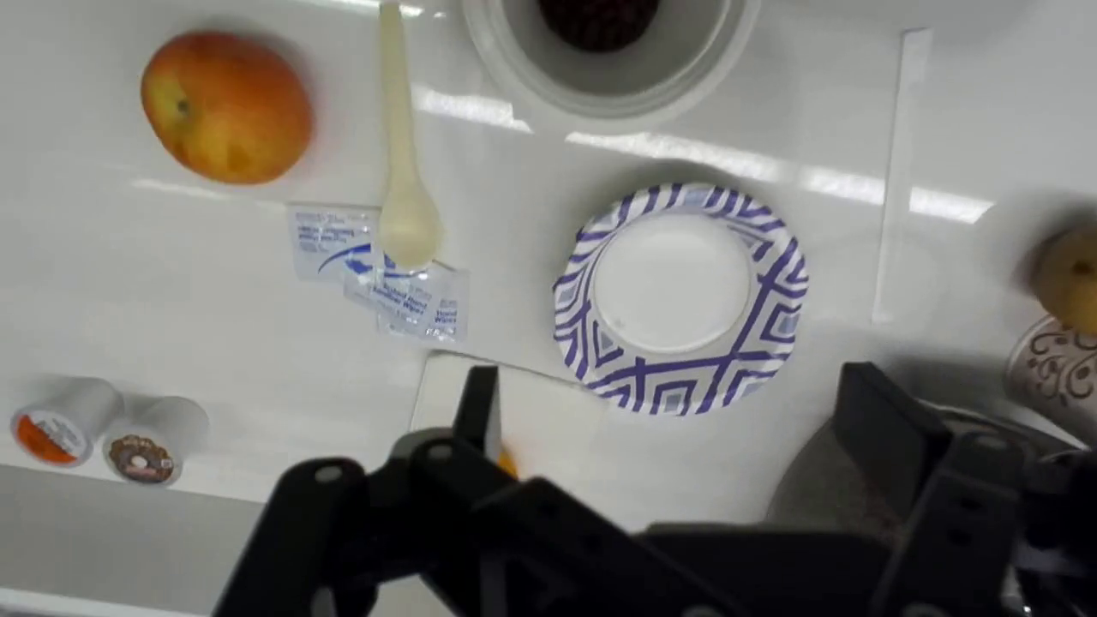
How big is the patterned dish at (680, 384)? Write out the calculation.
Actual size ≈ 14.5 cm
Opposite edges: (554, 299), (803, 299)
Apparent size = 803 − 554 = 249 px
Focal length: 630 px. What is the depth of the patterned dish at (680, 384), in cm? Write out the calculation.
Distance from the camera = focal length × actual size ÷ apparent size = 630 × 14.5 ÷ 249 = 36.7 cm
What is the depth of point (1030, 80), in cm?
33.4
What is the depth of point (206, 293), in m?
0.404
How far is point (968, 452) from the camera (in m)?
0.113
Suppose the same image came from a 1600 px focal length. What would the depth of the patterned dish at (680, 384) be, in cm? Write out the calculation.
Distance from the camera = focal length × actual size ÷ apparent size = 1600 × 14.5 ÷ 249 = 93.2 cm
